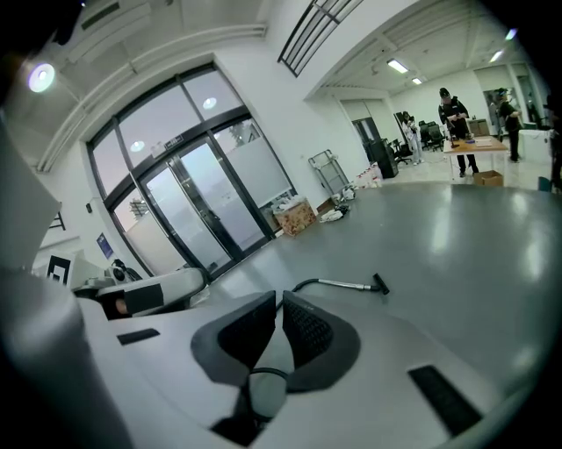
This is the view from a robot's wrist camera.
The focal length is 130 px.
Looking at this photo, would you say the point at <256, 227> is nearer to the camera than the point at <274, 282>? nope
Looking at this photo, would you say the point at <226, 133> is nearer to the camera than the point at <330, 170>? yep
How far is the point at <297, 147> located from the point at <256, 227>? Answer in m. 1.74 m
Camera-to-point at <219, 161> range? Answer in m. 2.13 m from the camera.
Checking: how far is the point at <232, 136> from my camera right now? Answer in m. The depth is 2.16 m.
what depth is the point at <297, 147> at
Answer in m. Roughly 2.31 m.
